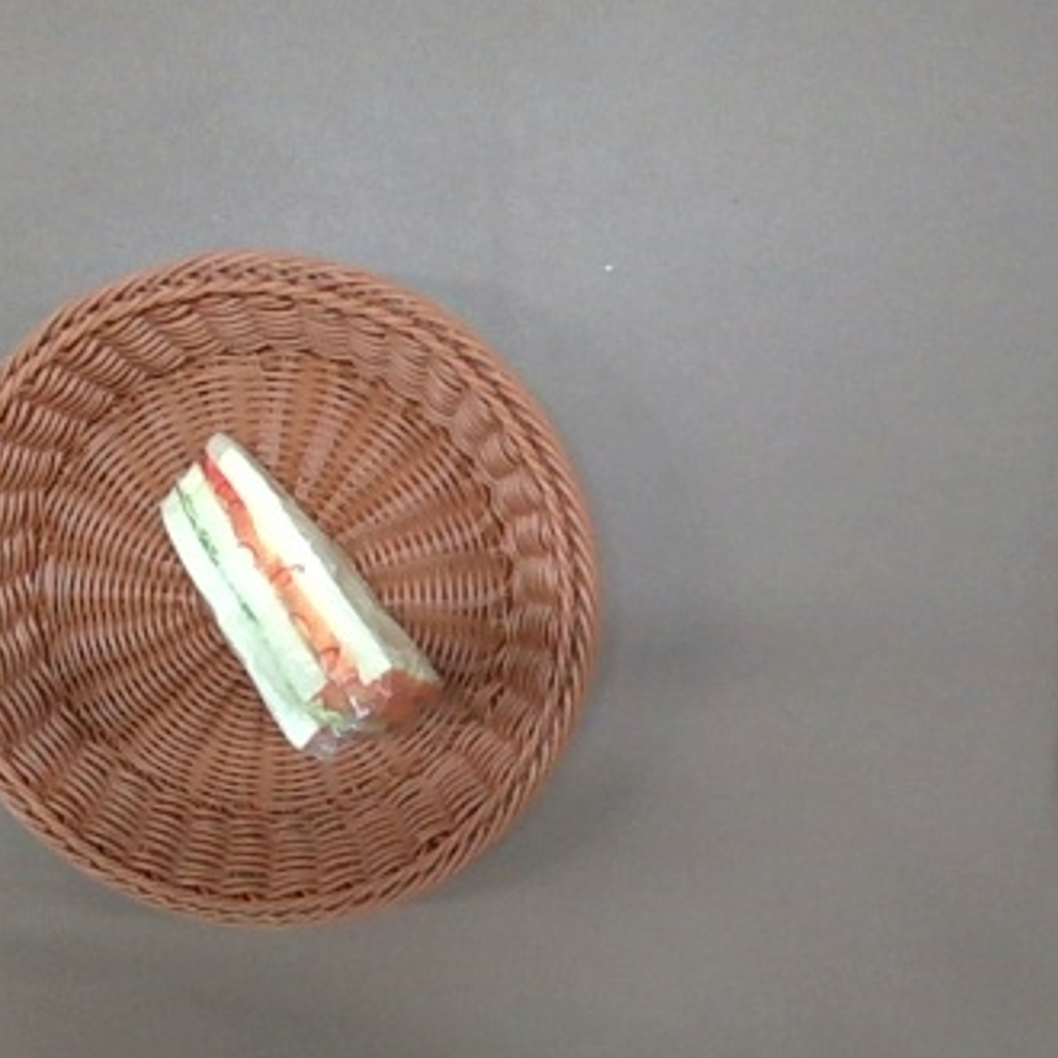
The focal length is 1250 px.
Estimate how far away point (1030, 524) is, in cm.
57.9
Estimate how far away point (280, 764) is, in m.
0.60
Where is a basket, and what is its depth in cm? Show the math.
Pixel: (78, 777)
Edge pixels: (19, 349), (502, 832)
Apparent size = √((502 - 19)² + (832 - 349)²) = 683 px
Physical size ≈ 29.0 cm
Distance = focal length · physical size / apparent size = 1250 · 29.0 / 683 = 53.1 cm
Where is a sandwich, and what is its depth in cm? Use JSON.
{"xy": [302, 594], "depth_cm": 49.0}
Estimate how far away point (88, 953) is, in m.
0.63
